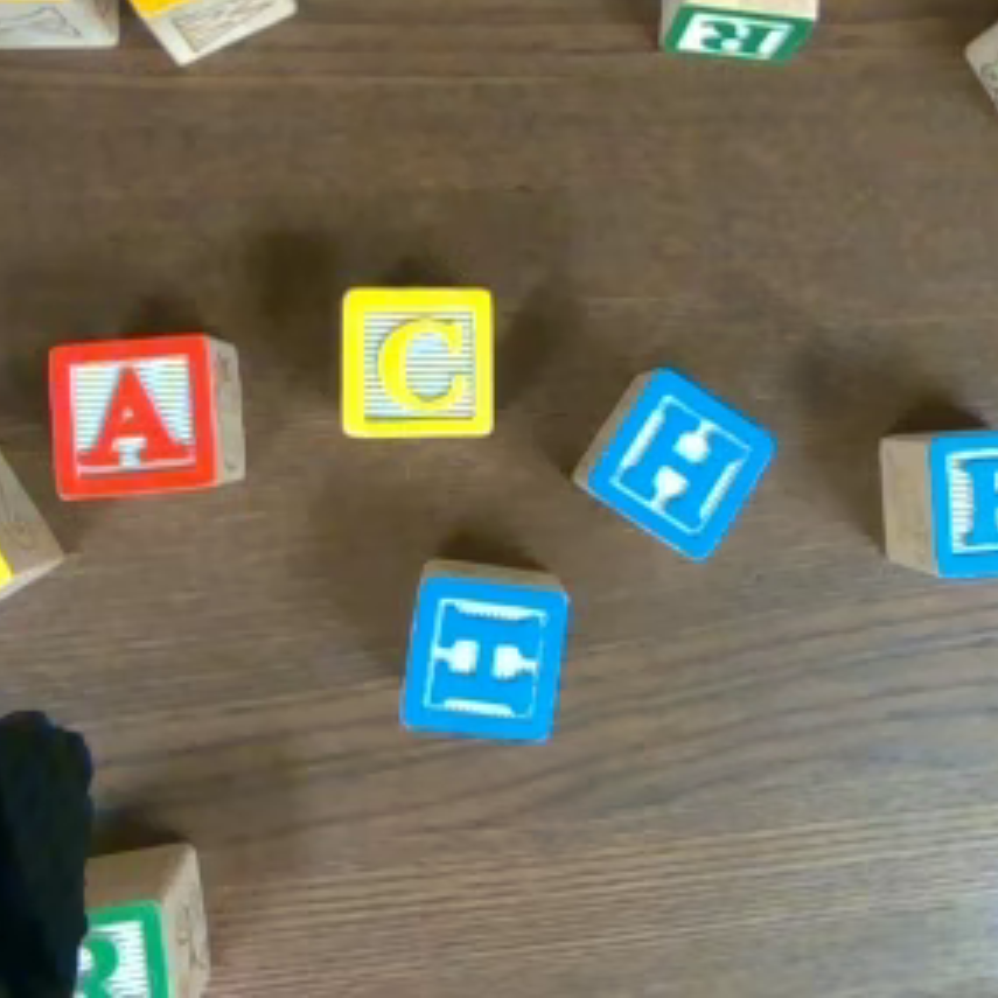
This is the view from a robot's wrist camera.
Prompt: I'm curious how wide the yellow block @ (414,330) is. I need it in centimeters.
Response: Looks like 2.9 centimeters.

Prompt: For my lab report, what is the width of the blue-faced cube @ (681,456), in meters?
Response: 0.033 meters

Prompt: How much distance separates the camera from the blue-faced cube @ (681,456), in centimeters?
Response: Depth: 23.7 centimeters.

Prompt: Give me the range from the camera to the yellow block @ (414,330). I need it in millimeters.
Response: 230 millimeters or so.

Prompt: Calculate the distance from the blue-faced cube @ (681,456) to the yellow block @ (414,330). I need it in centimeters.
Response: I get 6.0 centimeters.

